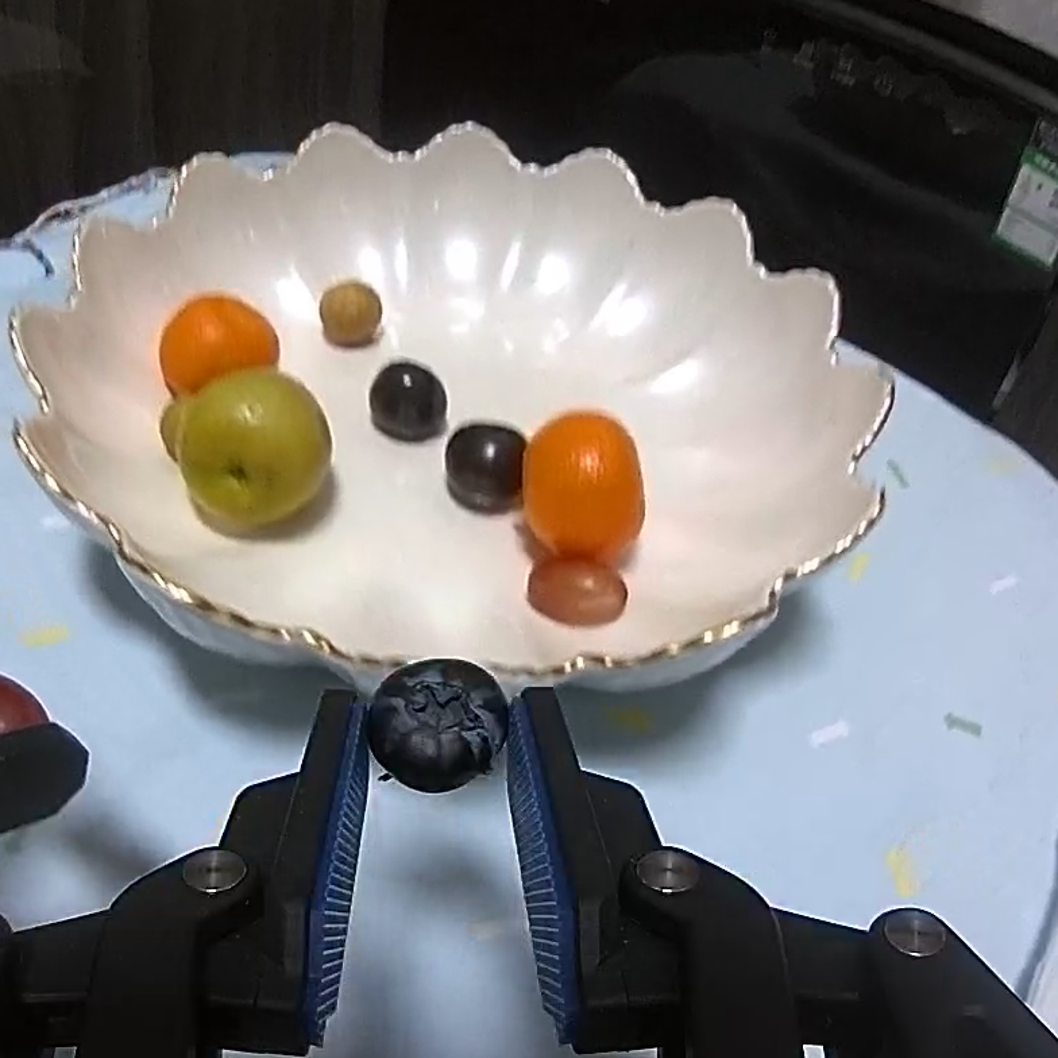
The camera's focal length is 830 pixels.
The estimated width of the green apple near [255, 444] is 5 cm.
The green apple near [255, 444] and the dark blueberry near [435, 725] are 14 cm apart.
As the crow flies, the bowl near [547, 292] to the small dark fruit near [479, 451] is 12 cm.
